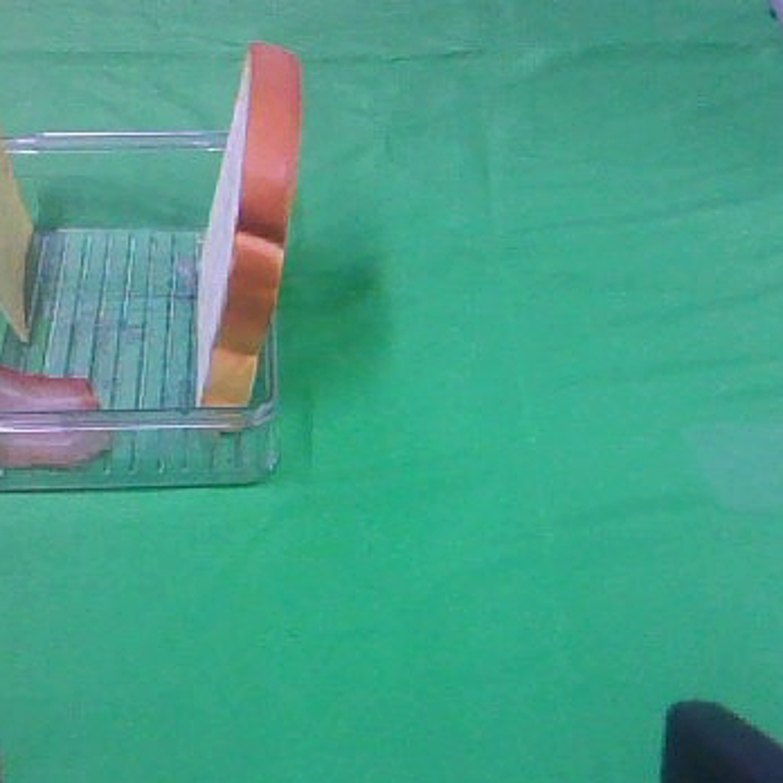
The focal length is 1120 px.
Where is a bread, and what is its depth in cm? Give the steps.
Pixel: (241, 259)
Edges: (218, 404), (277, 49)
Size in pixels = √((277 - 218)² + (404 - 49)²) = 360 px
True size ≈ 13.9 cm
Distance = focal length · true size / size in pixels = 1120 · 13.9 / 360 = 43.2 cm
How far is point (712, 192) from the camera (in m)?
0.600
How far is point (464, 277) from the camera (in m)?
0.552
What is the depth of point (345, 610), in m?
0.426
